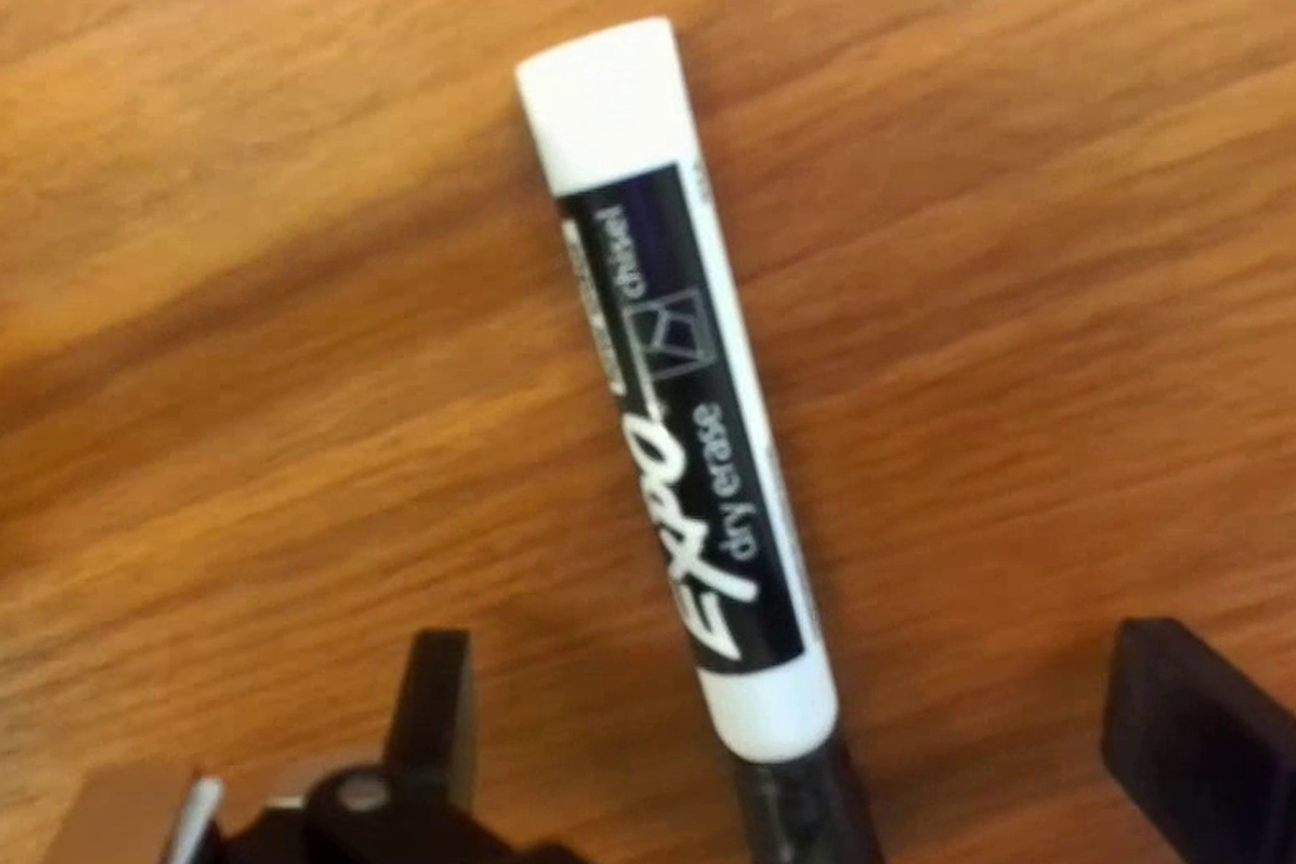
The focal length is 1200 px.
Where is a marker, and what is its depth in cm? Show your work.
Location: (670, 350)
Endpoints: (642, 494), (777, 460)
Apparent size = √((777 − 642)² + (494 − 460)²) = 139 px
True size ≈ 1.8 cm
Depth = focal length × true size / apparent size = 1200 × 1.8 / 139 = 15.5 cm
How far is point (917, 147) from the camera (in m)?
0.152
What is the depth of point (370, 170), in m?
0.160
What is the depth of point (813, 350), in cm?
16.2
